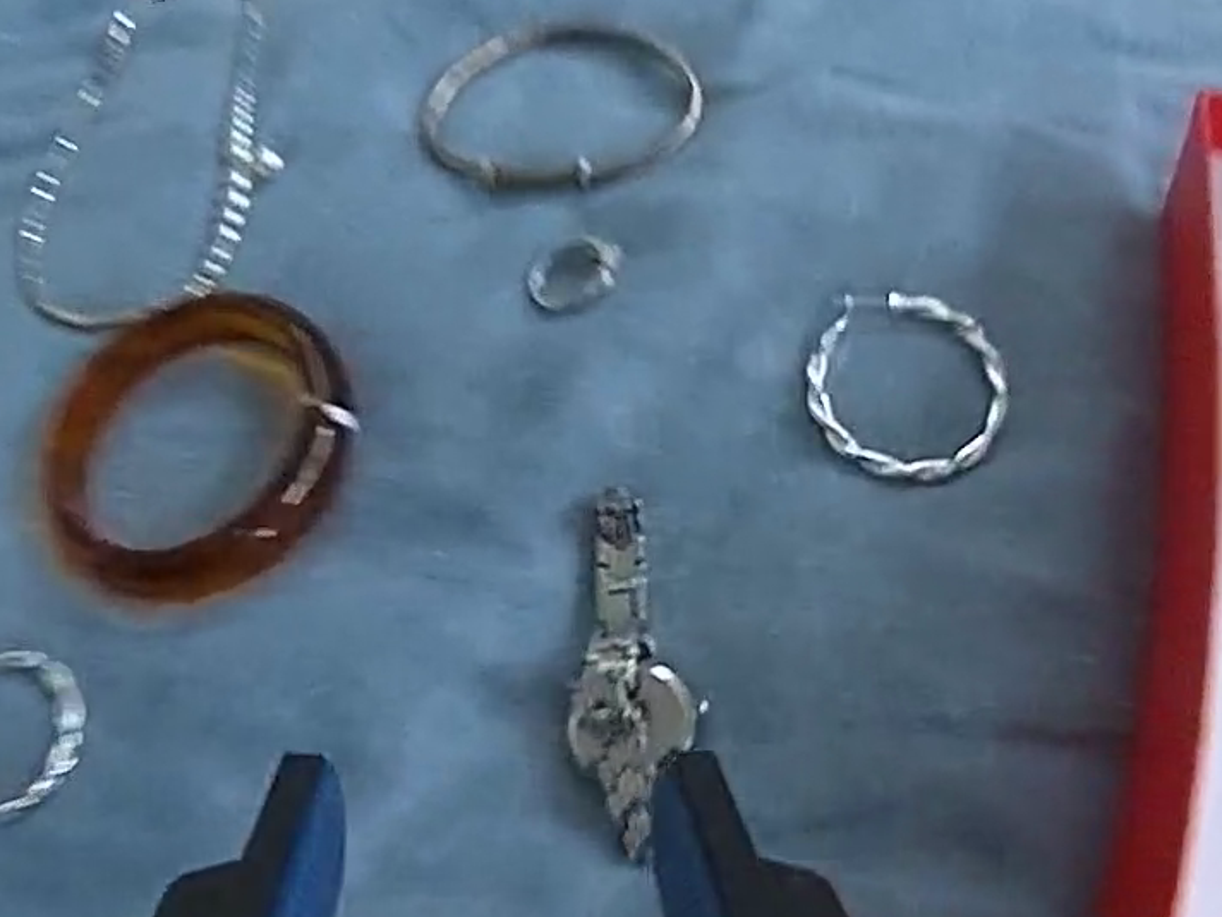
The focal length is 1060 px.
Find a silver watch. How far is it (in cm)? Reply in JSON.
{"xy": [618, 680], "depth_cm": 17.6}
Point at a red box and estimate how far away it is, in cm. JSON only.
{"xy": [1179, 653], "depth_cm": 13.7}
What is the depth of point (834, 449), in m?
0.188
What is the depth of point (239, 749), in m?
0.189
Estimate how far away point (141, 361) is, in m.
0.242
